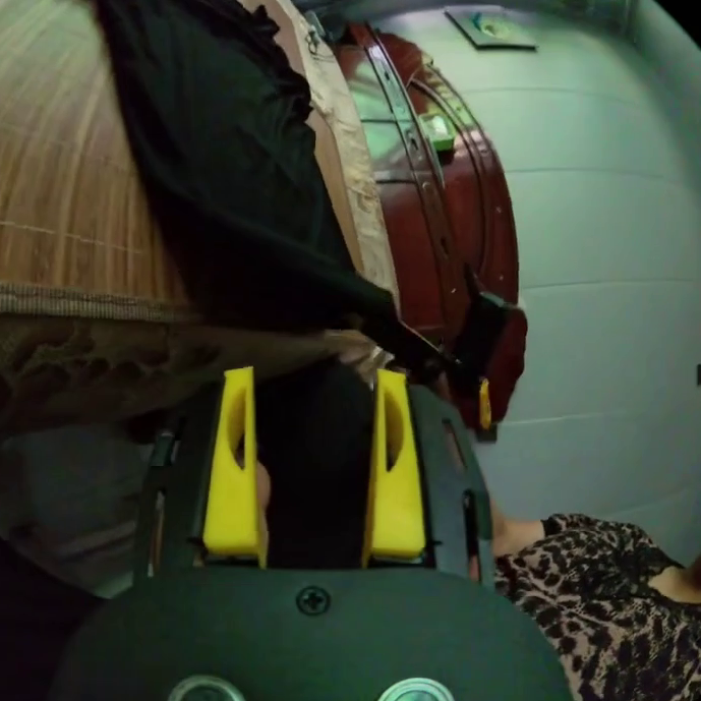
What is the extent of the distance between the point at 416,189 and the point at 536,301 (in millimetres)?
757

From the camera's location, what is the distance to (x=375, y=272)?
3.076 feet

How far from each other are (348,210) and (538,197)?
1.133 metres

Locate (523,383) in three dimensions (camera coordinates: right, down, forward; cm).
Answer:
(82.4, 13.6, 122.8)

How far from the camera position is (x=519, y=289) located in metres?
1.245

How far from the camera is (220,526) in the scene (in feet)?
0.185

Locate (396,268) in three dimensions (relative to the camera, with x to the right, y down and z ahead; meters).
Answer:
(0.175, -0.309, 1.054)

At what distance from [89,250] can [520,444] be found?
1.551 m

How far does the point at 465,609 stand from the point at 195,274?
25.2cm

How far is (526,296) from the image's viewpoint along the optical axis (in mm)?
1240

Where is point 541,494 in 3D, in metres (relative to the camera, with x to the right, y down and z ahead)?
(1.004, 0.698, 1.172)

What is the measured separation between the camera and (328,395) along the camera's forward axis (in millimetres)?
472

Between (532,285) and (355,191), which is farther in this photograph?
(532,285)

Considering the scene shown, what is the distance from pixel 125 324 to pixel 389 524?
18.5 centimetres

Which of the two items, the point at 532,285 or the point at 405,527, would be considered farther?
the point at 532,285

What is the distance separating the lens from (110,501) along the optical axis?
1.626 ft

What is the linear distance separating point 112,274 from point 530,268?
1551 millimetres

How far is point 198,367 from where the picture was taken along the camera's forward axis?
0.804 feet

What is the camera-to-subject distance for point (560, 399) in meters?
1.195

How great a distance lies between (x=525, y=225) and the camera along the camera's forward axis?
1.242 m

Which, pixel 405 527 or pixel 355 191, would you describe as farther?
pixel 355 191

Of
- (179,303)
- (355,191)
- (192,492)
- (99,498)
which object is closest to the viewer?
(192,492)

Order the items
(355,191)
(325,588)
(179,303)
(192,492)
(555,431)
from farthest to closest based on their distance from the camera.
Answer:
1. (555,431)
2. (355,191)
3. (179,303)
4. (192,492)
5. (325,588)
